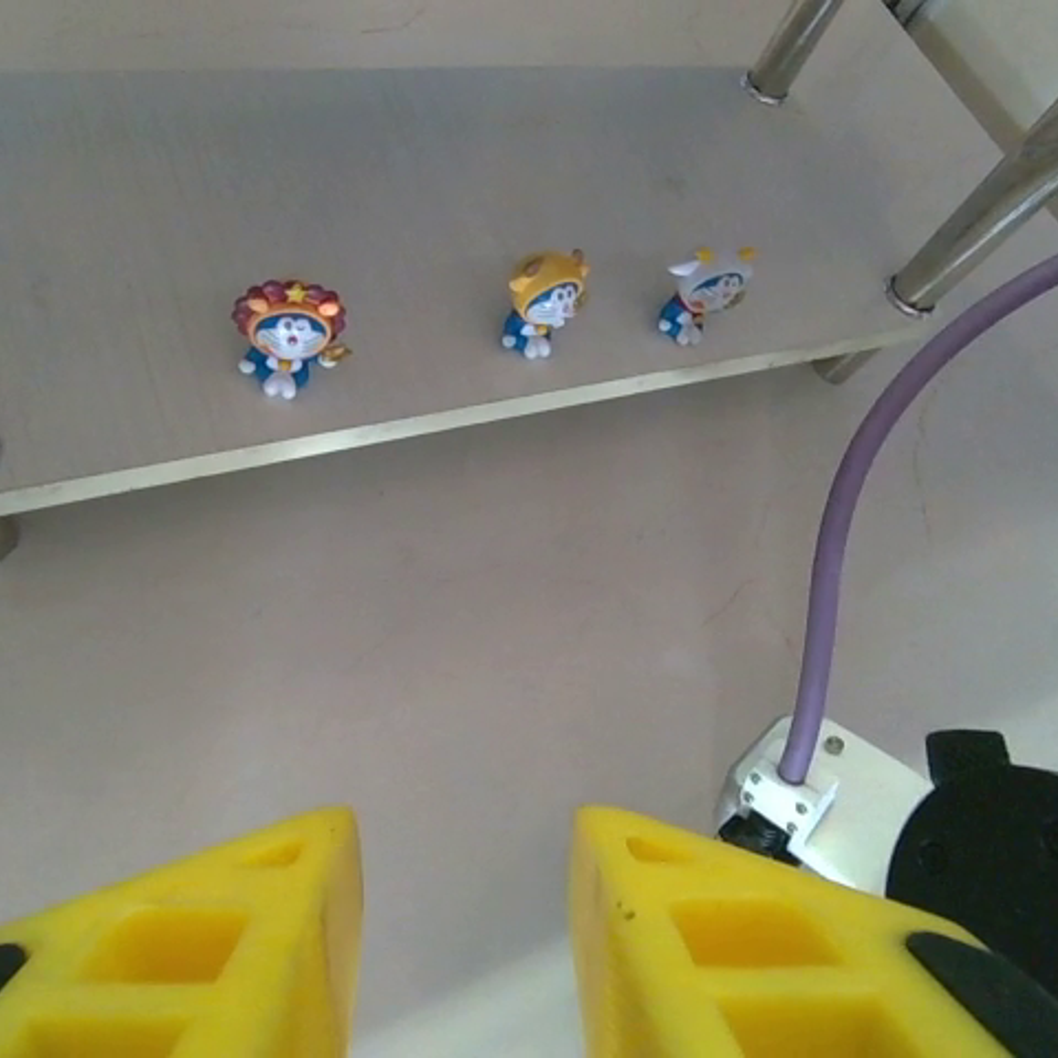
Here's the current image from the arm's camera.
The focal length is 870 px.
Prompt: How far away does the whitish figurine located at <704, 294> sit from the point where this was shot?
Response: ~37.3 centimetres

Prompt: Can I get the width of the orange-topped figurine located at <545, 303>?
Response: ~2.6 centimetres

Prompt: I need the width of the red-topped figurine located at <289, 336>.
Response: ~3.2 centimetres

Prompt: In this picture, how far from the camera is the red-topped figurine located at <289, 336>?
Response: ~29.9 centimetres

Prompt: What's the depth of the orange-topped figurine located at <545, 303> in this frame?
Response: ~34.1 centimetres

